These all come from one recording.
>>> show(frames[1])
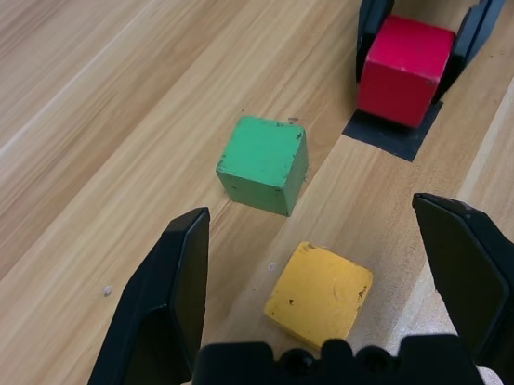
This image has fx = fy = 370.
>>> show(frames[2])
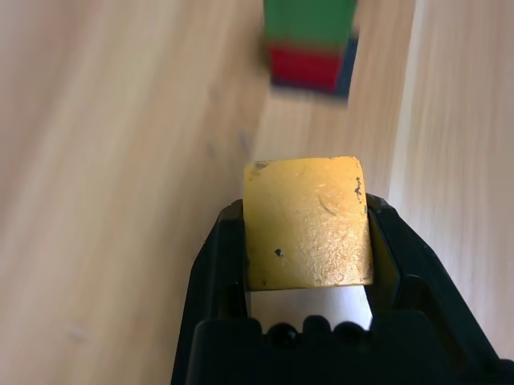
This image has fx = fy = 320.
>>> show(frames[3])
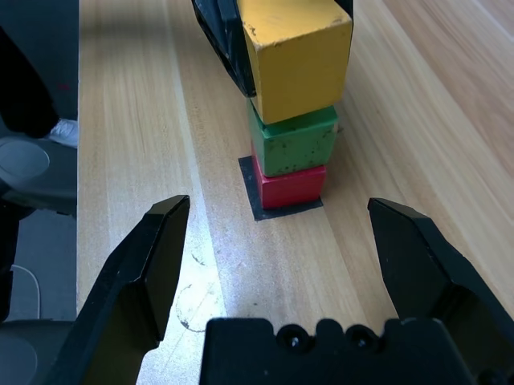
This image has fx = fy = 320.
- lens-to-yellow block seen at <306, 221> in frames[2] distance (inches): 4
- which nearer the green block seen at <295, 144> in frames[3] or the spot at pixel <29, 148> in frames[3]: green block seen at <295, 144> in frames[3]
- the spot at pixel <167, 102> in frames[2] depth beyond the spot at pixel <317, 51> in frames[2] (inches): 1
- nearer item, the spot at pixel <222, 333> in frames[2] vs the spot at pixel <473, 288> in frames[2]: spot at pixel <222, 333> in frames[2]
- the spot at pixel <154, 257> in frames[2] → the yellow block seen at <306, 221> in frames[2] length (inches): 4
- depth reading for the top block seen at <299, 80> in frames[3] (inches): 6
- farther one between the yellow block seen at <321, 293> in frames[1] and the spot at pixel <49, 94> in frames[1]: spot at pixel <49, 94> in frames[1]
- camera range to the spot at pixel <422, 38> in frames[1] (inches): 8
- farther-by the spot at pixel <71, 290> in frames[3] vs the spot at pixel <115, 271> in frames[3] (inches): 34
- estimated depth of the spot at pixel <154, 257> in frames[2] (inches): 7
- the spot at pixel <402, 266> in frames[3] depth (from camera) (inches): 4
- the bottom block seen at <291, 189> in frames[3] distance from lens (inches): 8
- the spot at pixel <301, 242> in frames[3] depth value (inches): 8
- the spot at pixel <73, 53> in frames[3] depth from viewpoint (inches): 58
